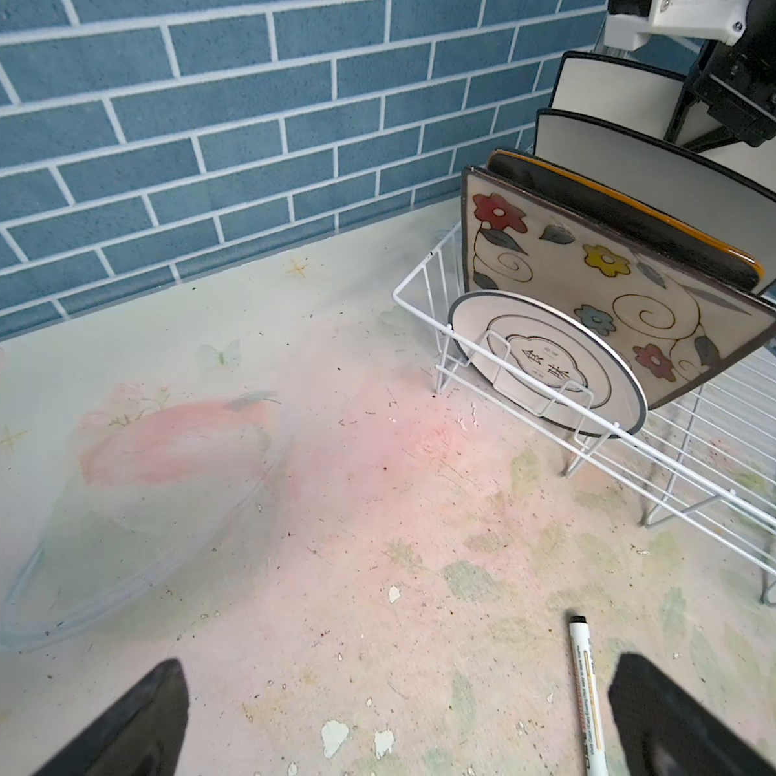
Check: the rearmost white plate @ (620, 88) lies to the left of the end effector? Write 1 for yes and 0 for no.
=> 0
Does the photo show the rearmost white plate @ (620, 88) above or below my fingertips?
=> In the photo, the rearmost white plate @ (620, 88) is above the fingertips.
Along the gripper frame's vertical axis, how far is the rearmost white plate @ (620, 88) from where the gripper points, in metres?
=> The gripper should go 0.15 m up.
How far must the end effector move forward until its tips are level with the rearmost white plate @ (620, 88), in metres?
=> Close to 0.35 m.
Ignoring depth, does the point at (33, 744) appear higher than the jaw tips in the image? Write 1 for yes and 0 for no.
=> 0.
